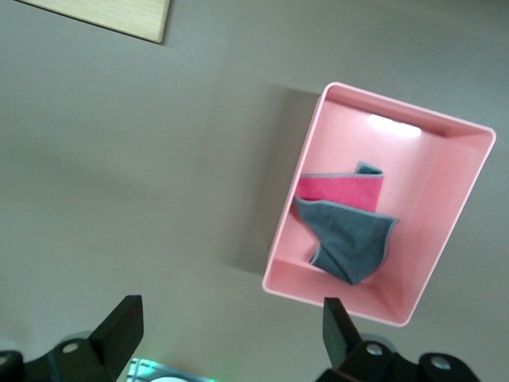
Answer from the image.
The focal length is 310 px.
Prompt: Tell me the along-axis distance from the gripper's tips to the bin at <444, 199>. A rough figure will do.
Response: approx. 12 inches

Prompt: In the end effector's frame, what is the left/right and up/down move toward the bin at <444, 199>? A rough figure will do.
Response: right: 12 inches / up: 1 inch

